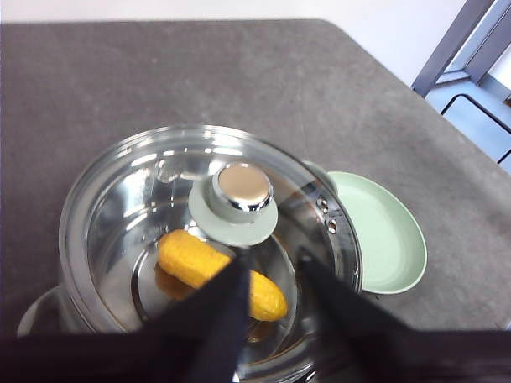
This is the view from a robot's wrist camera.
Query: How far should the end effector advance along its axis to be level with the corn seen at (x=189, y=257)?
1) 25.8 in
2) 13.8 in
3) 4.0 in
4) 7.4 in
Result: 4
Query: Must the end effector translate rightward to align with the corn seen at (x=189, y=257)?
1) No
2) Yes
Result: 1
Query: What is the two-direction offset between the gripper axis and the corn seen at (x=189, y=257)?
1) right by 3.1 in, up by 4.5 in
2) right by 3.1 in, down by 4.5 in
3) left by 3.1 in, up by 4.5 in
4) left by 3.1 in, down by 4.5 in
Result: 4
